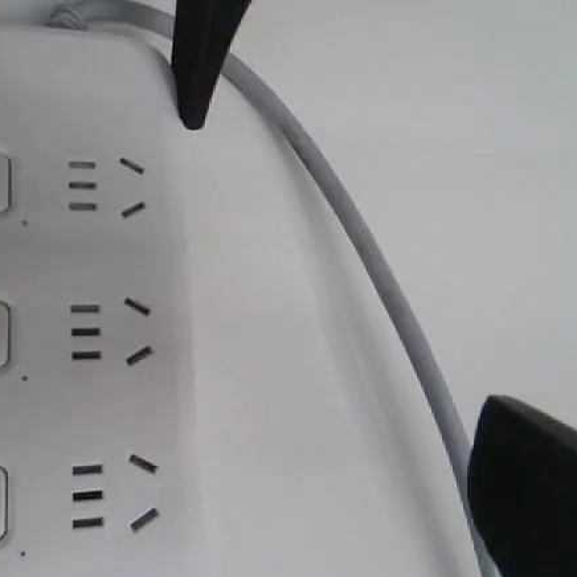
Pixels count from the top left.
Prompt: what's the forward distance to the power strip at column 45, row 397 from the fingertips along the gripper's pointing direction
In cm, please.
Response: 4.8 centimetres

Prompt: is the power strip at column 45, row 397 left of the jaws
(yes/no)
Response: yes

